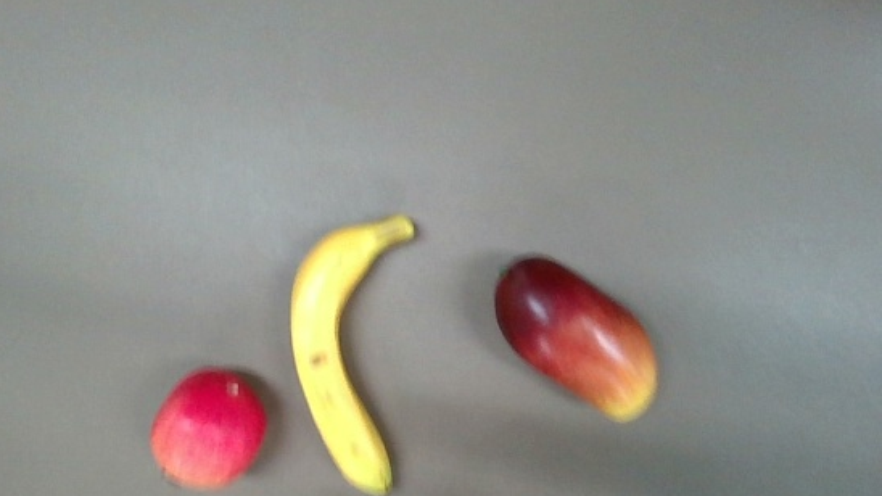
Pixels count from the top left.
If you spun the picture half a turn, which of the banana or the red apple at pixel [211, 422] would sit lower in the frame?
the banana
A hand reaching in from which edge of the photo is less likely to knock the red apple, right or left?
right
